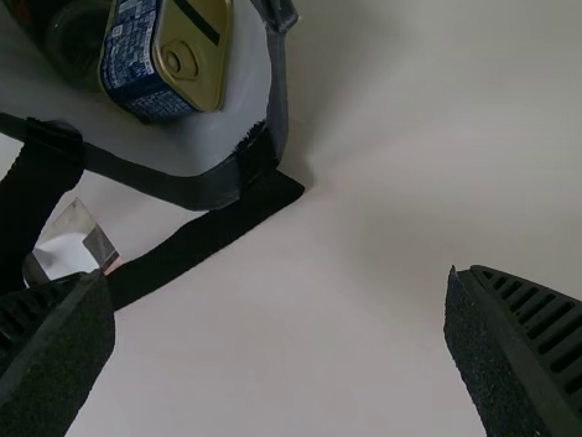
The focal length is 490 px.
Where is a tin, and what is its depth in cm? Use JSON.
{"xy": [162, 66], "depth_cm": 25.1}
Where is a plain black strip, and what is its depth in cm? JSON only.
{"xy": [180, 0], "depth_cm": 27.3}
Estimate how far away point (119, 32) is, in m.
0.271
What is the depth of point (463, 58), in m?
0.243
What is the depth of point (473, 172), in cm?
22.1
